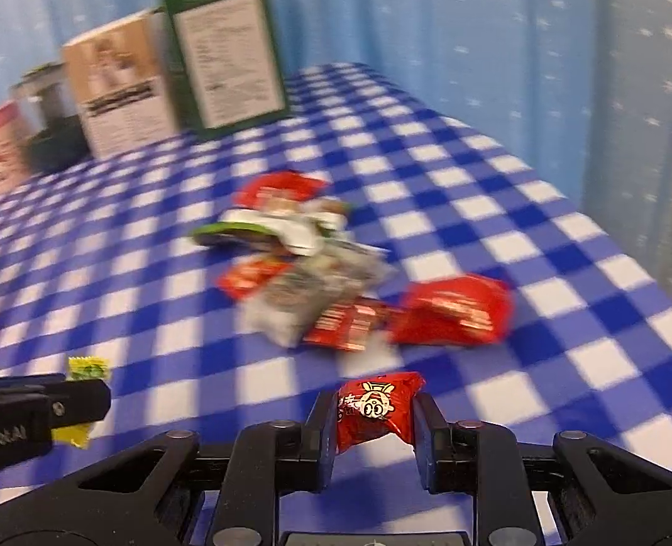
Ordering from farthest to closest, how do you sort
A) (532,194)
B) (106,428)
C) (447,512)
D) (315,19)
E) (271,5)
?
(315,19) > (271,5) > (532,194) > (106,428) > (447,512)

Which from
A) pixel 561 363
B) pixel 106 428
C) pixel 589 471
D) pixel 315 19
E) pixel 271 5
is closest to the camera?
pixel 589 471

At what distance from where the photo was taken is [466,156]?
408 millimetres

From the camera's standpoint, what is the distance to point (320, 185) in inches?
15.17

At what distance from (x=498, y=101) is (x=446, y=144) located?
0.50m

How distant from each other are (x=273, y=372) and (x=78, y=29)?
2.945 ft

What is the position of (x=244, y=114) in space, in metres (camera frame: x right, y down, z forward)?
(-0.113, -0.193, 0.544)

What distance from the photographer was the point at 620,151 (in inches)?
33.36

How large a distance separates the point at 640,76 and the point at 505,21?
0.29 m

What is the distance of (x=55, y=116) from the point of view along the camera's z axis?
0.62m

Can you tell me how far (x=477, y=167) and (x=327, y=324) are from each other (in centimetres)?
21.9

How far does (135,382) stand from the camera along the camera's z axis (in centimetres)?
26.0

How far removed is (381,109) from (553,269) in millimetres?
325

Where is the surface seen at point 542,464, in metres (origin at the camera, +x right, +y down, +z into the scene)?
(0.040, 0.038, 0.081)

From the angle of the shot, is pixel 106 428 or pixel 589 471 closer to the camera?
pixel 589 471

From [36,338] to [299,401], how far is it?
232mm

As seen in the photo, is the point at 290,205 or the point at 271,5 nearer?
the point at 290,205

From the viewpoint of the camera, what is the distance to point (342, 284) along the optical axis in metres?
0.27

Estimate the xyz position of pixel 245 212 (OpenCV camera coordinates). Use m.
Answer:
(-0.069, -0.046, 0.354)

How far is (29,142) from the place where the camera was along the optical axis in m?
0.61

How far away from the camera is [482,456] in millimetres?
79

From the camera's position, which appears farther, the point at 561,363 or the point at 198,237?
the point at 198,237

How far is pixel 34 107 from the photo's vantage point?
59.3 cm
